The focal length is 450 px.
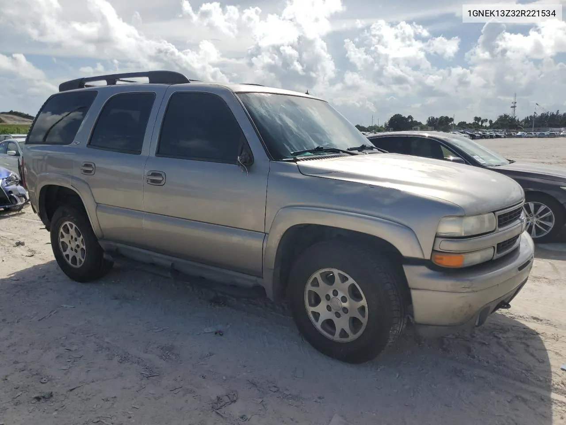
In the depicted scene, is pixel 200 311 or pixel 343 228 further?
pixel 200 311

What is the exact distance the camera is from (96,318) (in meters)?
4.10

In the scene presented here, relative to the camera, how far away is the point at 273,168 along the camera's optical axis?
338 centimetres

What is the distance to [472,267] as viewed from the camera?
2.91m

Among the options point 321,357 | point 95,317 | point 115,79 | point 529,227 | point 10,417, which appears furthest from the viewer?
point 529,227

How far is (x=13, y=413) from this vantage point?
2756 millimetres

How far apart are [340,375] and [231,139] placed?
1.97m

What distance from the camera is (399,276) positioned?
3.01 metres

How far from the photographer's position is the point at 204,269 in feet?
12.5

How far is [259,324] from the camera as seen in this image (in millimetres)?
3938

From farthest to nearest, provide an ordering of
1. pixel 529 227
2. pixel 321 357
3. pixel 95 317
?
pixel 529 227 → pixel 95 317 → pixel 321 357

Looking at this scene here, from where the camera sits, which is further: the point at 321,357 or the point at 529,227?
the point at 529,227

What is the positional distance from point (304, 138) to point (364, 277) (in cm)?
135

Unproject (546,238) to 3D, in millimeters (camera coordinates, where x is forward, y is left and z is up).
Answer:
(6551, -3809, -381)

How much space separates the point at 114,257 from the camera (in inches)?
180

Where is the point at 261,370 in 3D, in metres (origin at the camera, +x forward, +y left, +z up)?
(3.21, 0.15, -1.12)

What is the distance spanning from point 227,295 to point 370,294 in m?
1.27

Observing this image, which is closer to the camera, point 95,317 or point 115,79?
point 95,317

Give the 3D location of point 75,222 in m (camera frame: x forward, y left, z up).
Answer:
(4.80, 2.20, -0.10)

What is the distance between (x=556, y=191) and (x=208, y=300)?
513 cm

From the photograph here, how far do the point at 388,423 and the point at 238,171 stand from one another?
2.02 metres

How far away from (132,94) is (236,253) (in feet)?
6.65

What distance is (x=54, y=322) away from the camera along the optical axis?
4027 mm
